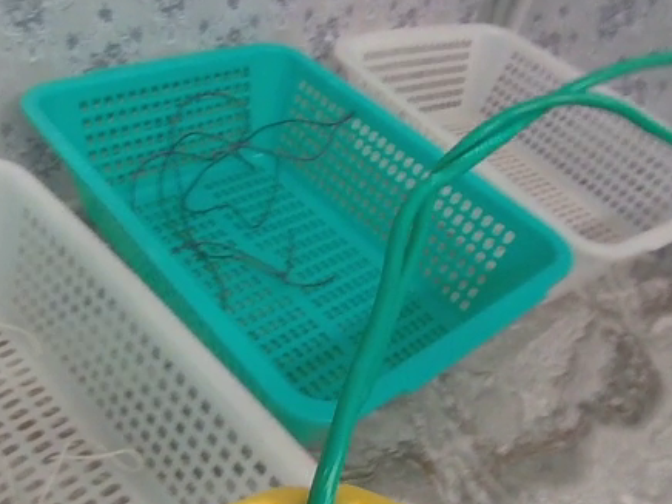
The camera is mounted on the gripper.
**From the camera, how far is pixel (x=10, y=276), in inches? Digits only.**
15.3

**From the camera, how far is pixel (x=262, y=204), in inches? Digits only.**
22.1

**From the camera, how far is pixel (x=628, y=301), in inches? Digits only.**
22.8

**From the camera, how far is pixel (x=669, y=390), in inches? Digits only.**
19.7

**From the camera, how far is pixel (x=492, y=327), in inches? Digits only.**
14.2

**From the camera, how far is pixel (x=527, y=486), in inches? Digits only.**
15.9

